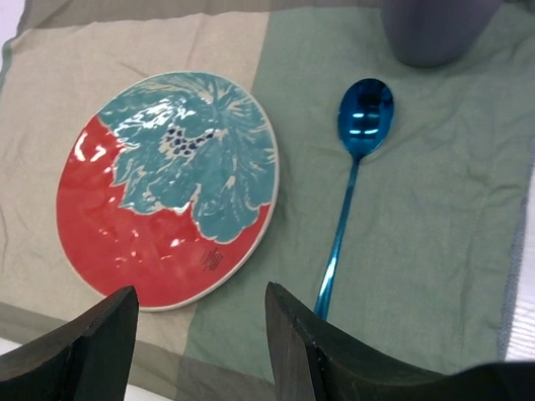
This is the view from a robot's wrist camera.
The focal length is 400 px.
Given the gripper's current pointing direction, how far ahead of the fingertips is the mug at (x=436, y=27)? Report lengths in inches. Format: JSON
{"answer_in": 7.2}
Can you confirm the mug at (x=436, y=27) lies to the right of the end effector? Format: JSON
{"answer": true}
